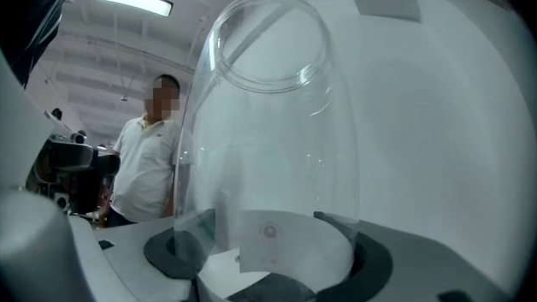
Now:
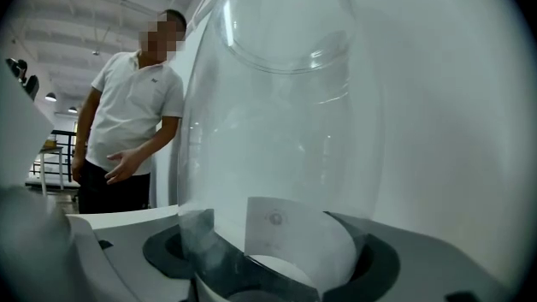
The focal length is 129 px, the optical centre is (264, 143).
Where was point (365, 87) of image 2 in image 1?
[374, 161]
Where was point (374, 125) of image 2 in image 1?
[381, 189]
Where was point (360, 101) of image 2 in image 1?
[371, 172]
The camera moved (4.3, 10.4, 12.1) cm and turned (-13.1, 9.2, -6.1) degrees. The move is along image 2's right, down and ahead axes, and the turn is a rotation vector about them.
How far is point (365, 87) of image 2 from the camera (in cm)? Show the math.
In image 1: (374, 161)
Lens distortion: too large to triangulate
Depth by eye ≈ 18.5 cm
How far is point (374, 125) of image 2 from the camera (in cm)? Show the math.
In image 1: (381, 189)
Lens distortion: too large to triangulate
Depth by eye ≈ 17.5 cm
